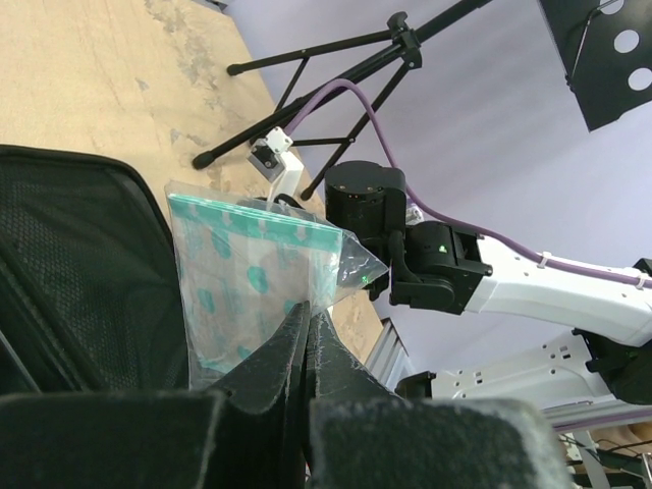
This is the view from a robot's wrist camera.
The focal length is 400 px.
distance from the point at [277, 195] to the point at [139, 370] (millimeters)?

around 190 mm

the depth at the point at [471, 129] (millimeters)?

around 704 mm

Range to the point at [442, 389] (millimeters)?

around 516 mm

